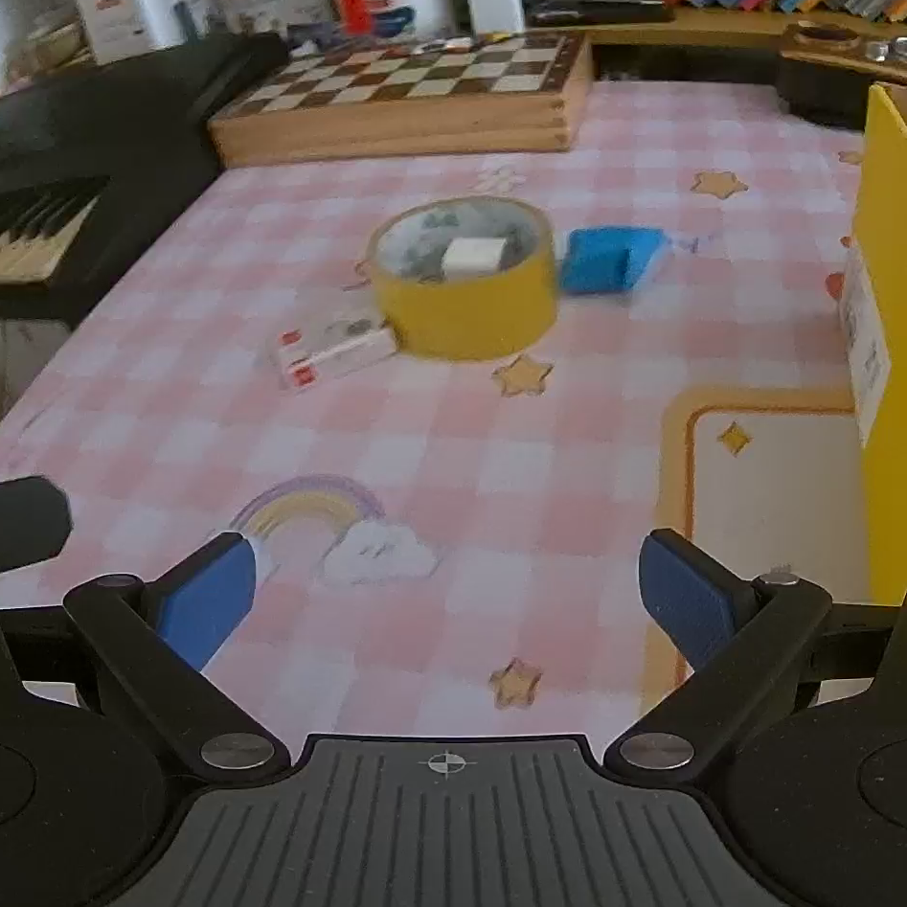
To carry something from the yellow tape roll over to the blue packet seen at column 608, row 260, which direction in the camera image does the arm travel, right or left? right
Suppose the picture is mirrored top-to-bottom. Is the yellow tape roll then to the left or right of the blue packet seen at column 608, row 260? left
